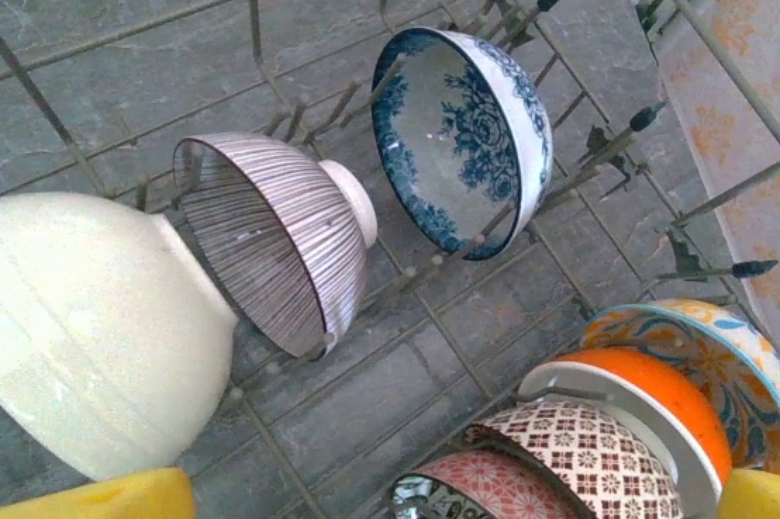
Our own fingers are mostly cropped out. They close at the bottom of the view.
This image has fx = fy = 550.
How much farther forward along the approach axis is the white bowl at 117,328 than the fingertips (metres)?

0.076

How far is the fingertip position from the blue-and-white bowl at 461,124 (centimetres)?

26.0

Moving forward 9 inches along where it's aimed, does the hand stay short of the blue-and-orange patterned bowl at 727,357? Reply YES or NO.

NO

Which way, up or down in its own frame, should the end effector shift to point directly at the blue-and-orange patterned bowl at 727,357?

down

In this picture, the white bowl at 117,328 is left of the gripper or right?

left

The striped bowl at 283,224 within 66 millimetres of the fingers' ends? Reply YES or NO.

NO

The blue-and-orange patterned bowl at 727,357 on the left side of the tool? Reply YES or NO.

NO

